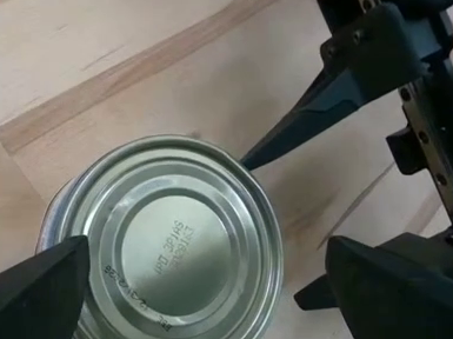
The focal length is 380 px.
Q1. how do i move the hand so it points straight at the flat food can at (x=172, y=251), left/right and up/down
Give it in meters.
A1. 0.011 m to the left / 0.007 m down

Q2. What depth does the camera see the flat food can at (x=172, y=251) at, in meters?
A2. 0.122 m

